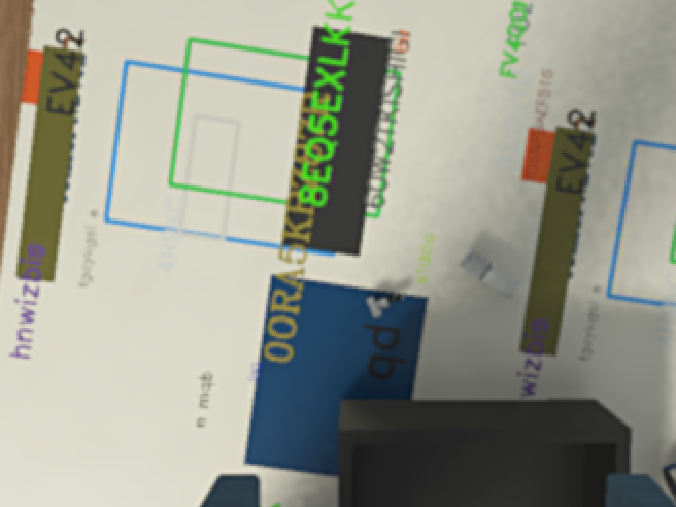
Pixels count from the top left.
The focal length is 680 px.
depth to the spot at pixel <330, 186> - 15.8 in
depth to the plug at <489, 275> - 15.3 in
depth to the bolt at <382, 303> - 15.6 in
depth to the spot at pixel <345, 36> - 15.5 in
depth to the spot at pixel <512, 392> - 16.0 in
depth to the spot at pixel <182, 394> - 16.2 in
